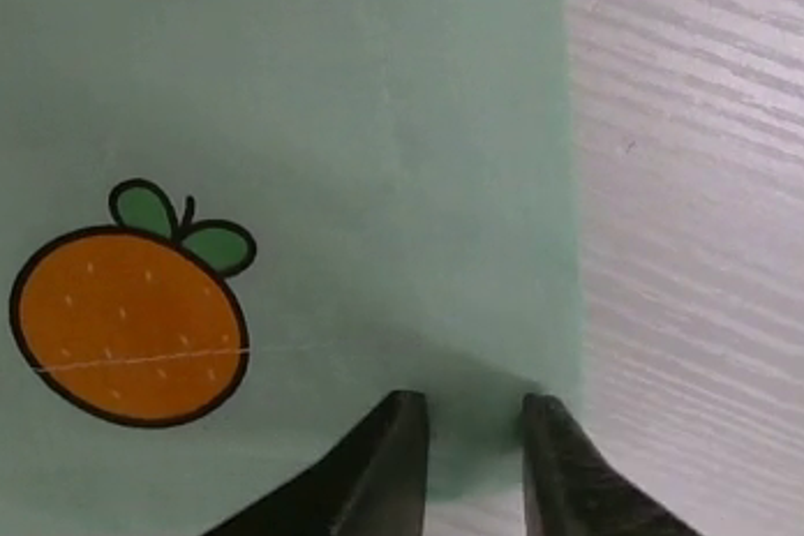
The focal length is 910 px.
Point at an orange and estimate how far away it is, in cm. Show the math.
Pixel: (125, 315)
Endpoints: (43, 249), (247, 367)
Size in pixels = √((247 − 43)² + (367 − 249)²) = 236 px
Real size ≈ 3.5 cm
Distance from the camera = focal length × real size ÷ size in pixels = 910 × 3.5 ÷ 236 = 13.5 cm
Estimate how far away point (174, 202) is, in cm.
13.2
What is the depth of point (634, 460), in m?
0.153
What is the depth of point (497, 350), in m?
0.142
